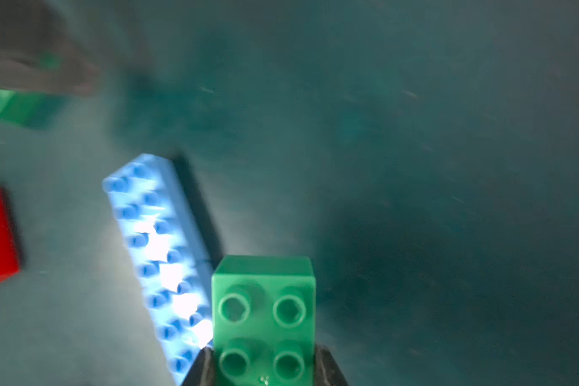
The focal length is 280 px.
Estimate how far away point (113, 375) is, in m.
0.185
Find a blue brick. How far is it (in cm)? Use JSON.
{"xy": [163, 242], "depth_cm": 15.7}
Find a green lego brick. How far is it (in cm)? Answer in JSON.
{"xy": [262, 288], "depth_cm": 8.1}
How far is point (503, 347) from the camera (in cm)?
13.5
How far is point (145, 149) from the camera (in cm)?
18.8
